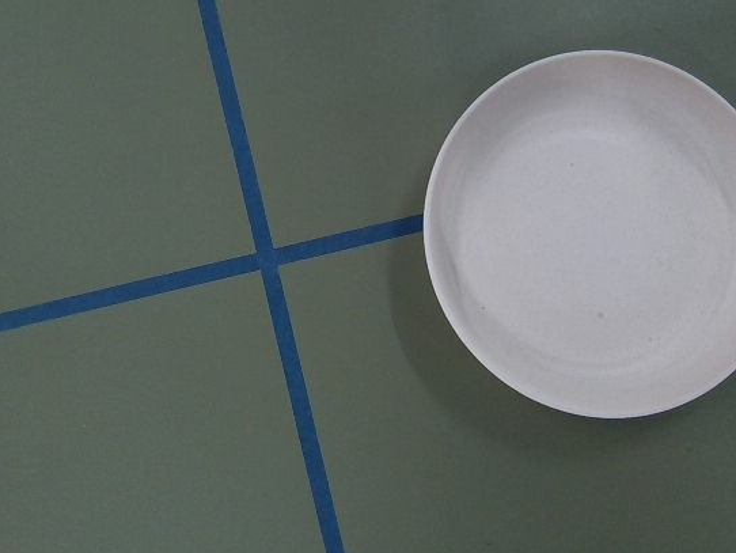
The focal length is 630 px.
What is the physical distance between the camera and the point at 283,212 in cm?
36.3

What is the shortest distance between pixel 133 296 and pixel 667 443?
0.315 meters

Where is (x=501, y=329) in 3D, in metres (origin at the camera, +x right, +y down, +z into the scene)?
(0.075, 0.029, 0.355)

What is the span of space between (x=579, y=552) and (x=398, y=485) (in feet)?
0.353

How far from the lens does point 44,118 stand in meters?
0.358

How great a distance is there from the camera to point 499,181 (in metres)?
0.363

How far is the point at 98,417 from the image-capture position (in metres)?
0.349

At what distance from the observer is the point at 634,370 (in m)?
0.355

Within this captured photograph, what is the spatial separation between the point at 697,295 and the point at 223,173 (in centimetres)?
27.9

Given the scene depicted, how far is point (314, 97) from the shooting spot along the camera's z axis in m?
0.368

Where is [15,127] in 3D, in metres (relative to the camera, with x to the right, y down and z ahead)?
(-0.204, -0.087, 0.356)

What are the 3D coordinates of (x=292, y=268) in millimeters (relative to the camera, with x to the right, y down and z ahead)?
(-43, -5, 361)

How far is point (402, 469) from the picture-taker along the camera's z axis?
35.7 cm

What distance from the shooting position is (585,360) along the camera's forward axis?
0.357m

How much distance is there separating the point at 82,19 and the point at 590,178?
0.311m

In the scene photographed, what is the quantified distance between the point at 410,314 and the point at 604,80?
17.3cm

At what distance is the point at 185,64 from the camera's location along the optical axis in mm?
364

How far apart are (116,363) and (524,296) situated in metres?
0.233
